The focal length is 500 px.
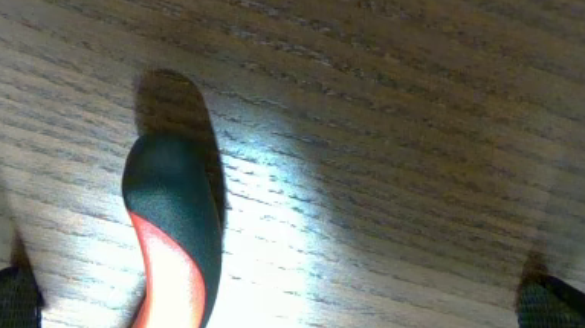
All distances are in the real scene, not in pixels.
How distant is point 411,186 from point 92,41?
55 millimetres

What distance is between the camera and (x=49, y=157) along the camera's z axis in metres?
0.08

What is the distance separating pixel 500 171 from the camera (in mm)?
83

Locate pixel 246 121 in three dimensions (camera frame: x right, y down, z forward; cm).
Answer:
(-0.7, -0.7, 7.7)

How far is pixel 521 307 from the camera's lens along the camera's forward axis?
99mm

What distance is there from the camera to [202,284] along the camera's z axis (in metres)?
0.08

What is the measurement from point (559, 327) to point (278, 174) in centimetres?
5.3

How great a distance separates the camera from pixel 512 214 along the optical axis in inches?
3.46

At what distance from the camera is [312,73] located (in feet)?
0.24

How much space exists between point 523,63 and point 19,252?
0.09m

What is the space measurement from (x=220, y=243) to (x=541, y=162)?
0.05 m

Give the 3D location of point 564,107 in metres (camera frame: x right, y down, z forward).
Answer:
(0.042, -0.009, 0.077)

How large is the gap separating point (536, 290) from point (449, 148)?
0.03 metres

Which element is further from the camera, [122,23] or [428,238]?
[428,238]

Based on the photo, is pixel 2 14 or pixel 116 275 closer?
pixel 2 14

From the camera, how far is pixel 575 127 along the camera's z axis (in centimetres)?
7.8

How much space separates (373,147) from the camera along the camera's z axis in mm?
80

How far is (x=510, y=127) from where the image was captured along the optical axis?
78 mm

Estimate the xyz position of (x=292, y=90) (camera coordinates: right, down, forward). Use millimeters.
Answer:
(0, -11, 74)

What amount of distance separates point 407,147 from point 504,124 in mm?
15

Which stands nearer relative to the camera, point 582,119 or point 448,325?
point 582,119
